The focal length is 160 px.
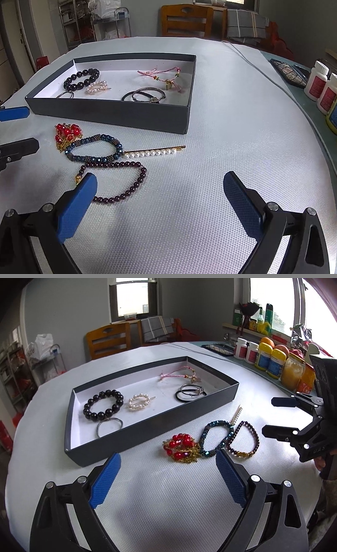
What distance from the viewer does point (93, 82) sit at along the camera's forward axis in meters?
0.278

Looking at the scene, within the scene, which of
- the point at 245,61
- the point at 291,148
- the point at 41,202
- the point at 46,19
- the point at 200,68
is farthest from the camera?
the point at 46,19

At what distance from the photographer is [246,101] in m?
0.236

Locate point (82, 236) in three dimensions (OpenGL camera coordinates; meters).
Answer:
(-0.075, -0.090, -0.106)

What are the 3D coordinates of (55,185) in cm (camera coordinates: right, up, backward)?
(-12.5, -5.6, -13.7)

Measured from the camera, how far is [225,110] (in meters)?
0.220

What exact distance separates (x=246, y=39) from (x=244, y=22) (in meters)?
0.132

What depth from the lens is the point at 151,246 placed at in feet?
0.348

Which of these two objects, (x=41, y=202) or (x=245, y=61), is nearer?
(x=41, y=202)

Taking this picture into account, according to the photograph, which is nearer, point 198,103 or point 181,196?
point 181,196

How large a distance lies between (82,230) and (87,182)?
0.203ft

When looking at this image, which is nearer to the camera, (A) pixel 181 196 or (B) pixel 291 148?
(A) pixel 181 196

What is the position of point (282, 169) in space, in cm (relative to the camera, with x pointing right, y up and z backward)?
(13.7, -4.0, -15.0)

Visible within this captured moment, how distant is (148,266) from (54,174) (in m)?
0.143

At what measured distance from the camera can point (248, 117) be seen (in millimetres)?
211

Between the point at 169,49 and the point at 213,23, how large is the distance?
2.742ft

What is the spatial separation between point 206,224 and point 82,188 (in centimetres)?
10.3

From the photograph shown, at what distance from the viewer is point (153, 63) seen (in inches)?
11.56

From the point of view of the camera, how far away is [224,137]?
0.185m

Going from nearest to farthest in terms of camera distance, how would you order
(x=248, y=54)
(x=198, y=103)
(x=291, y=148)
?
(x=291, y=148), (x=198, y=103), (x=248, y=54)

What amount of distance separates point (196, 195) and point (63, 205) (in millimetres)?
111

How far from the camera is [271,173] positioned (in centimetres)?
14.9

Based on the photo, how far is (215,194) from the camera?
137 mm
